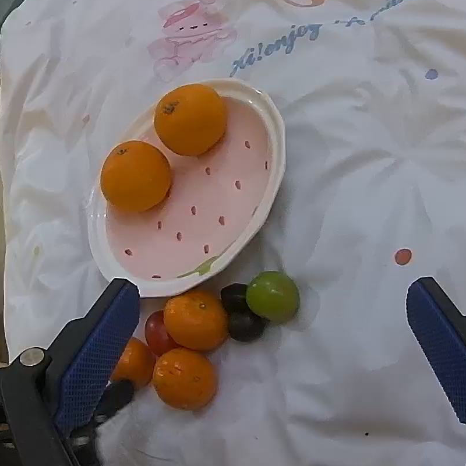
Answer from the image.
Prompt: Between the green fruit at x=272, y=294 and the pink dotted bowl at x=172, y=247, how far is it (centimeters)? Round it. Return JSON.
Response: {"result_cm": 11}

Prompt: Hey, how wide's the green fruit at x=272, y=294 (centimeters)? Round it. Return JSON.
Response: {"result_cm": 3}

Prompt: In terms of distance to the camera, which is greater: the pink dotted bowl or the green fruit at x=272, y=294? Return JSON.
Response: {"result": "pink dotted bowl"}

